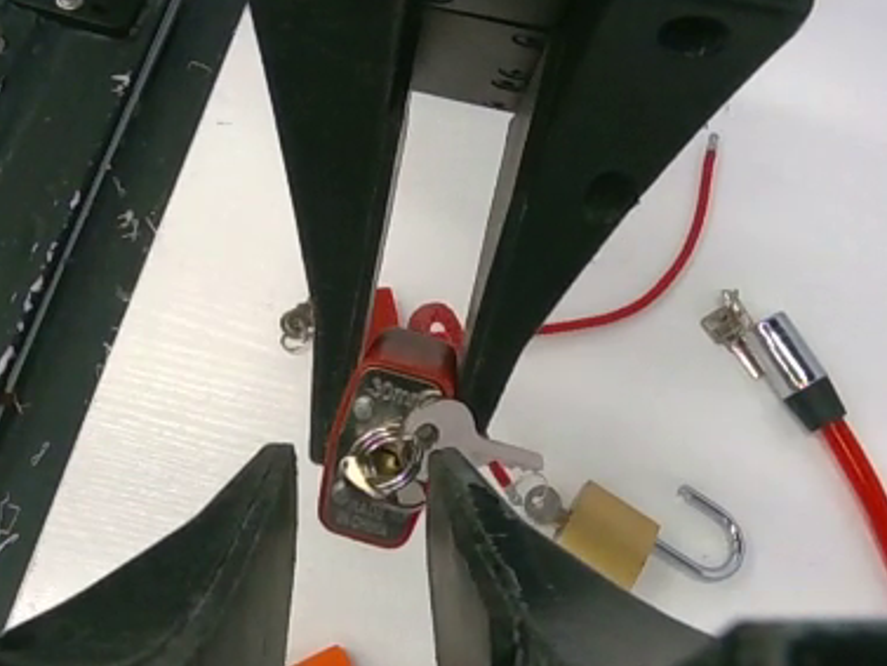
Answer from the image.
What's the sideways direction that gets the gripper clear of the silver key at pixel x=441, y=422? left
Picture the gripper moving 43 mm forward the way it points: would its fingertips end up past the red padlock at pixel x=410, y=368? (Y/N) Y
